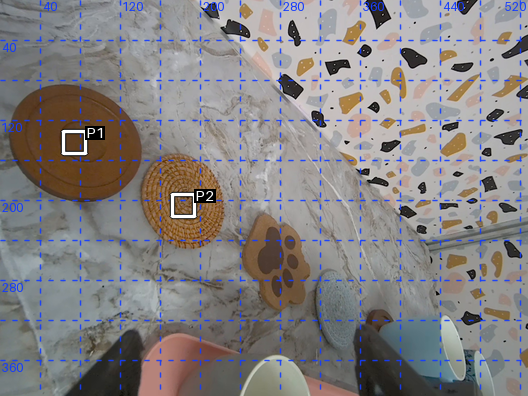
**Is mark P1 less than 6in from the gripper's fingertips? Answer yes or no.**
No

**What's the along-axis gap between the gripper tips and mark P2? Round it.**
9in from the fingertips.

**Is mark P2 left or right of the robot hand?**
Left, as far as I can tell.

